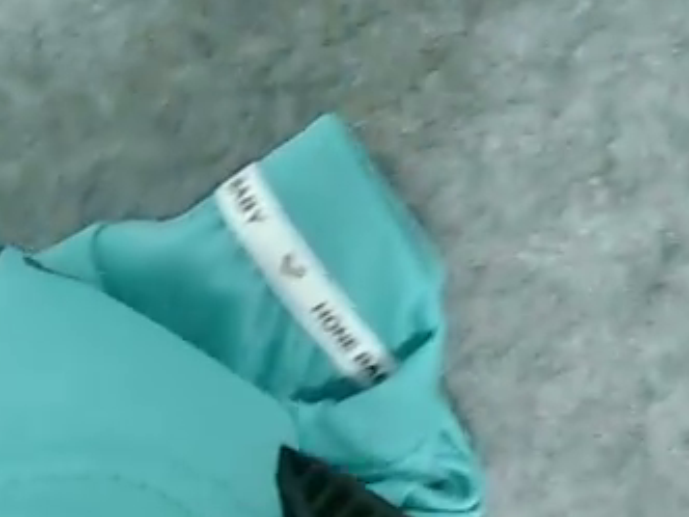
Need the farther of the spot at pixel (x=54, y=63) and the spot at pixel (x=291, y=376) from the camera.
The spot at pixel (x=54, y=63) is the more distant one.
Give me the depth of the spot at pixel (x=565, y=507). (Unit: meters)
That's 0.224 m.
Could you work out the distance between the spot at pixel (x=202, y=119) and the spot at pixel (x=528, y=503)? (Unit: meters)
They're about 0.118 m apart.
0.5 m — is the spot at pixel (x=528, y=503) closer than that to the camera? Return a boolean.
True
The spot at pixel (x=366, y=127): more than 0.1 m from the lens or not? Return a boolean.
True
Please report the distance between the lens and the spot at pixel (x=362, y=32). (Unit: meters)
That's 0.217 m.
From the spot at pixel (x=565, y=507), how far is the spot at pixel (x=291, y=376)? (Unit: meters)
My estimate is 0.084 m.
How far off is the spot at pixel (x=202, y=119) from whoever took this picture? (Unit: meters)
Depth: 0.215 m.
